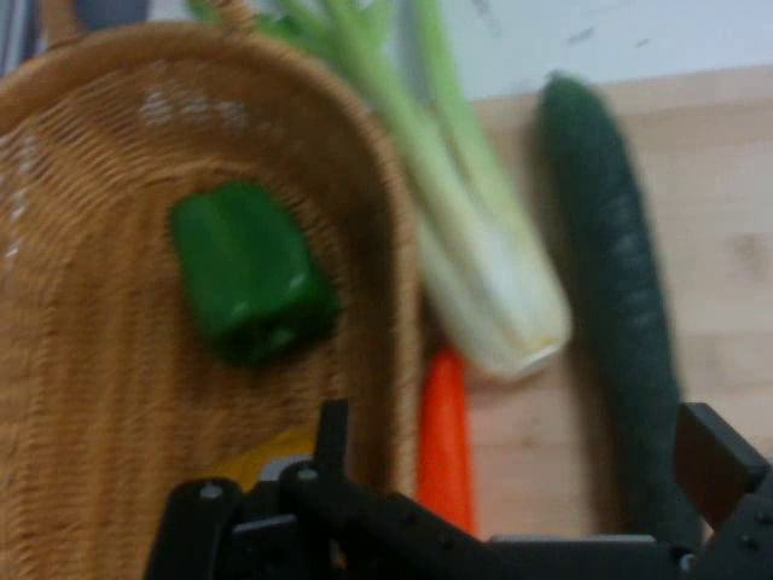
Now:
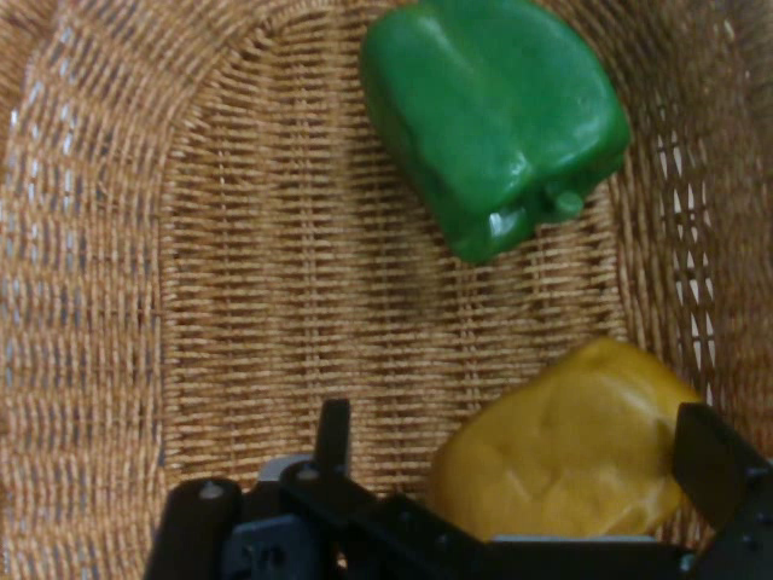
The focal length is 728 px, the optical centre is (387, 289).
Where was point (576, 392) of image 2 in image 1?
[260, 463]
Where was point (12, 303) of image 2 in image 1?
out of view
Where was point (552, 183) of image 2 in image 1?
[266, 321]
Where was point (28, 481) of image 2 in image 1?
out of view
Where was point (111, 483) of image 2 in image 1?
out of view
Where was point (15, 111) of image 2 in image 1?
out of view
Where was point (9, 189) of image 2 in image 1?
out of view
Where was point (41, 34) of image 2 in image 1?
out of view
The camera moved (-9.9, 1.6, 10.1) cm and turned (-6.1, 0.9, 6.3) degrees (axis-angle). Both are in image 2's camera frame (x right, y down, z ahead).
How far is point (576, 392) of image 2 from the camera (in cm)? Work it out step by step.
In image 1: (260, 463)
Lens distortion: small
Corrected for the turn = (260, 463) rotated by (6.1, -0.9, -6.3) degrees = (266, 396)
Disparity in x = 266 - 576 = -310 px
Pixels from centre = 266 - 387 = -121 px
Depth = (focal length · move right - pixels from centre · move ahead) / disparity = (728 · (-9.9) - (-121) · 10.1) / (-310) = (-7207.2 - (-1222.1)) / (-310) = -5985.1 / (-310) = 19.3 cm
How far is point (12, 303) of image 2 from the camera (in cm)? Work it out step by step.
In image 1: out of view, so can't triangulate
Depth ≈ 23.9 cm
